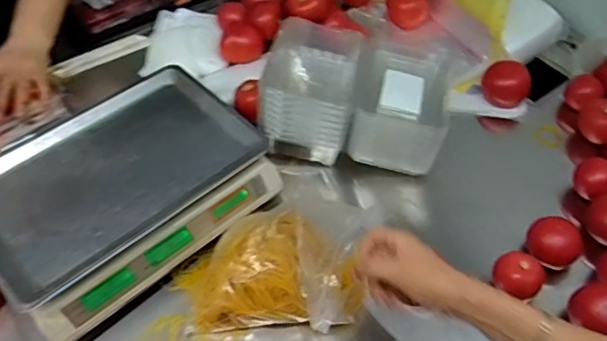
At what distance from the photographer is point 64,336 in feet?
2.186

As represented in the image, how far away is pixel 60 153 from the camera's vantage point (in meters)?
0.752

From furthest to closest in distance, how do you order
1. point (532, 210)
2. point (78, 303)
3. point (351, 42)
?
point (532, 210), point (351, 42), point (78, 303)

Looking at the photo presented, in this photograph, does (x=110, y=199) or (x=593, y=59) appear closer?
(x=110, y=199)

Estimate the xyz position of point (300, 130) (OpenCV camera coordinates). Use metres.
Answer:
(-0.003, -0.059, 0.798)

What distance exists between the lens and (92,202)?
0.718m

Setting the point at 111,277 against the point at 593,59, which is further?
the point at 593,59

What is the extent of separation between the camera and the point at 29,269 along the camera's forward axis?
2.184ft

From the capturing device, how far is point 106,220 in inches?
27.85

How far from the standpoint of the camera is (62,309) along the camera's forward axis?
666mm

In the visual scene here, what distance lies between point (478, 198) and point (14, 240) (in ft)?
2.415

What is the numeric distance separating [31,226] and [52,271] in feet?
0.214

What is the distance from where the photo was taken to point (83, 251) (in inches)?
27.01

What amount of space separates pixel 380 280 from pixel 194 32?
2.293 feet

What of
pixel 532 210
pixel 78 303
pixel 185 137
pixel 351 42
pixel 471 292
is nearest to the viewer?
pixel 471 292

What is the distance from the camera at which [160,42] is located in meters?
1.052

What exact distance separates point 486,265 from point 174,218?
60.8 centimetres

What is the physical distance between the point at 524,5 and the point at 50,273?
903 millimetres

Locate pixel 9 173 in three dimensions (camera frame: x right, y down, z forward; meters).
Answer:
(-0.365, 0.003, 0.737)

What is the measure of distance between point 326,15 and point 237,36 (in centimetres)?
16.9

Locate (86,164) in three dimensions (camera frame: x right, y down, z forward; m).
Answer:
(-0.277, -0.008, 0.745)

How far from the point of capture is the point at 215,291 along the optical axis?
67.6cm

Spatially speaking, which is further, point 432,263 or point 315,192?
point 315,192
